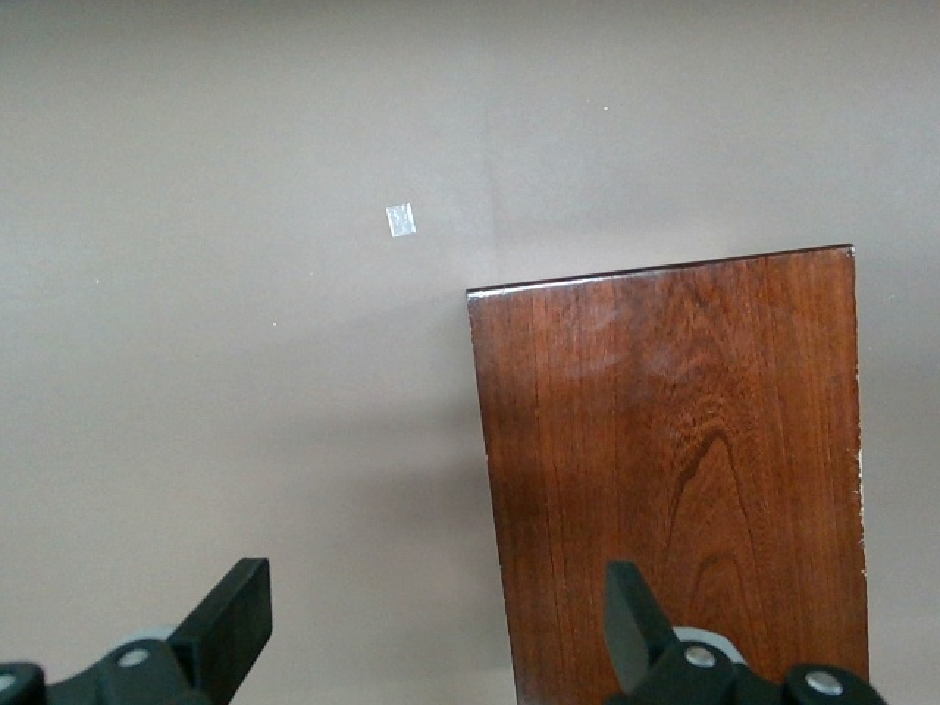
left or right for the box at pixel (676, 470)
right

Along the gripper's axis, how far is the box at pixel (676, 470) ahead of the jaws?
0.217 meters

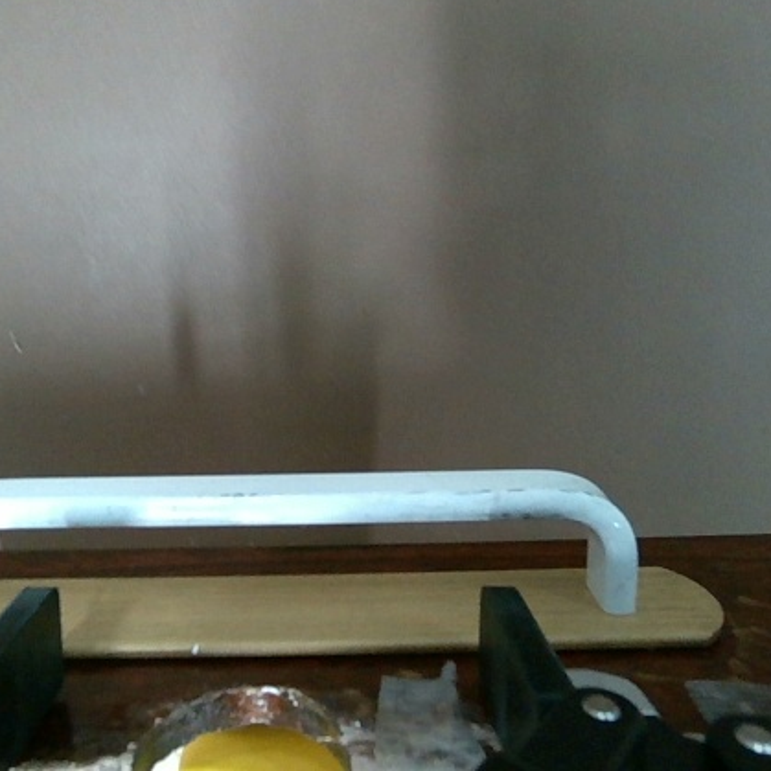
Along the gripper's axis, how far is the pale backing strip at pixel (273, 615) ahead of the jaws?
0.006 meters

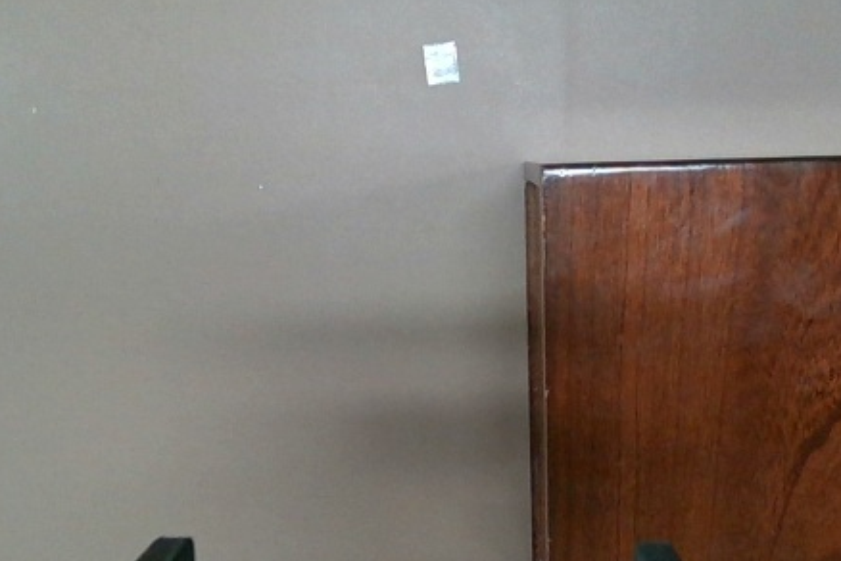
Along the gripper's axis, how far is the box at pixel (803, 421) ahead of the jaws?
0.202 meters

